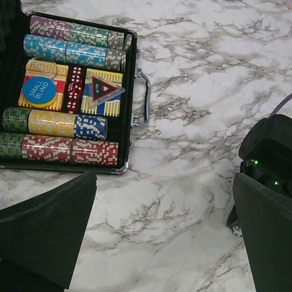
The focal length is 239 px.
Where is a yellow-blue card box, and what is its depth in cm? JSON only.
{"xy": [103, 106], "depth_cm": 42.3}
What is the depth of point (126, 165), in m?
0.394
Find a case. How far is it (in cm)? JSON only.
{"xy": [130, 91], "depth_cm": 44.1}
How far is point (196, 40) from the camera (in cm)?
56.6
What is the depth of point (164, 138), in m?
0.463
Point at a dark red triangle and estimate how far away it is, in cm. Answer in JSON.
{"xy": [105, 88], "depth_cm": 42.5}
